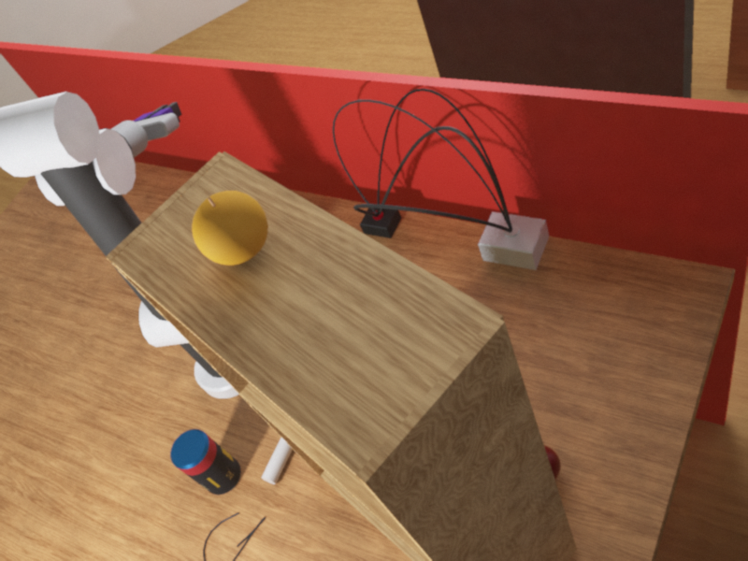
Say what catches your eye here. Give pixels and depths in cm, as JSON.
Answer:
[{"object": "can", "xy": [205, 462], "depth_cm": 116.2}]

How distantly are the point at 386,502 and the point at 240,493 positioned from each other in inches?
28.60

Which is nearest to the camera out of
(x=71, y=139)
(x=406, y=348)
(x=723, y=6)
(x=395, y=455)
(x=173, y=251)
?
(x=395, y=455)

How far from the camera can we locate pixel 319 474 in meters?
1.197

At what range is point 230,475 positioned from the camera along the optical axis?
4.013 ft

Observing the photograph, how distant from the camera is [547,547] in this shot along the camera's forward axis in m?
0.928

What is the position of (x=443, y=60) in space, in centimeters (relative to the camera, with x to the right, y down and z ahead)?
(22.6, -71.5, 246.7)

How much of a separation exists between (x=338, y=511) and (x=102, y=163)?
2.024 feet

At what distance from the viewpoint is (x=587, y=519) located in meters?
1.050

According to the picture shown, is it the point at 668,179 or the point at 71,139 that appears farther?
the point at 668,179

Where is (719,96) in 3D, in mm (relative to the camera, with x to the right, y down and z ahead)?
(1061, -564, 2333)

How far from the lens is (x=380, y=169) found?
4.563ft

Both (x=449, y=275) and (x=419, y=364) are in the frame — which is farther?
(x=449, y=275)

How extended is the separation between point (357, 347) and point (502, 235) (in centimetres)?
75.7

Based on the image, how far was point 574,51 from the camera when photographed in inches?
86.88

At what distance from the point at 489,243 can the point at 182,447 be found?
604mm

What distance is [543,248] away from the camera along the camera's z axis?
132.3 cm

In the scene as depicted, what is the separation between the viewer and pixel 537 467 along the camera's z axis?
2.529 ft
